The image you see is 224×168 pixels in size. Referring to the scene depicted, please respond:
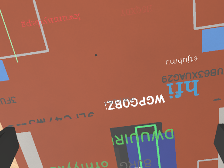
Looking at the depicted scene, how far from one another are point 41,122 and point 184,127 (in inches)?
3.60

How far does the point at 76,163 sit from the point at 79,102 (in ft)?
0.16

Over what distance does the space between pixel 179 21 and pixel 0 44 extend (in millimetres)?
98

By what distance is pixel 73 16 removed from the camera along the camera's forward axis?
0.12 metres

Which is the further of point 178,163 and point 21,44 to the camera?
point 178,163

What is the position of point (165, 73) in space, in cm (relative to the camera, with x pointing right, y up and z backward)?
(3.1, 0.6, -13.5)

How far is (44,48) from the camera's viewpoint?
0.432 ft

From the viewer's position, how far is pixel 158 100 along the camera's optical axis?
14.2 cm

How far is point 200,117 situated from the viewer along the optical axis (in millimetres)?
145

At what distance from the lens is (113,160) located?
0.16m

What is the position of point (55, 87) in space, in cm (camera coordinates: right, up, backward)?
(-3.4, -0.2, -14.1)

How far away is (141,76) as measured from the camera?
0.14 meters

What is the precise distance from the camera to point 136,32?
126mm

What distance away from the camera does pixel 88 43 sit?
13.0 cm

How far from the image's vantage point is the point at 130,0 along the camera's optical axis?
4.72 inches

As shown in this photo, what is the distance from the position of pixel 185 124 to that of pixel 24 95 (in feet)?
0.33

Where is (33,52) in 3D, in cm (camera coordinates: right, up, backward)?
(-4.4, 1.7, -13.3)

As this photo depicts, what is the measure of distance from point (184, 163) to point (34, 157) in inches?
4.05

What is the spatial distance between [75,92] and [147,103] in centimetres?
4.4
